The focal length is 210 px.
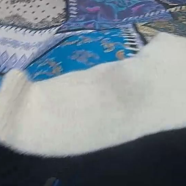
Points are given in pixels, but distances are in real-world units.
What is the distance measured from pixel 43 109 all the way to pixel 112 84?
0.06 m

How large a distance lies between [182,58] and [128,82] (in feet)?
0.19

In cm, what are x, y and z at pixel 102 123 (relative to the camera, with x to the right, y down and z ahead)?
(0.7, 2.1, 14.5)

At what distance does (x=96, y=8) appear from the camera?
38.8 cm

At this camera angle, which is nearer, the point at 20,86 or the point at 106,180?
the point at 106,180

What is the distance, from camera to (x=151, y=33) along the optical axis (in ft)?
0.86

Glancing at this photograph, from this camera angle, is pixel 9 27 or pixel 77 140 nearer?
pixel 77 140

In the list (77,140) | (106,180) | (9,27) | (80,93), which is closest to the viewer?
(106,180)

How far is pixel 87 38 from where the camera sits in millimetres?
266

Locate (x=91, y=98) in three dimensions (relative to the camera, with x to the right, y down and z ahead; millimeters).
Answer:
(-2, 4, 161)

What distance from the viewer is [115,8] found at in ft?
1.28

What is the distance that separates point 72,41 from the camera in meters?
0.28

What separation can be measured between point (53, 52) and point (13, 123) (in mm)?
160

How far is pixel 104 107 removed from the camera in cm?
15.5

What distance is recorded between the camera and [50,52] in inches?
11.41

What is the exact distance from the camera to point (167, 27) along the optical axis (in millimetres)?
280

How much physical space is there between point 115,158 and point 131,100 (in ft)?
0.16
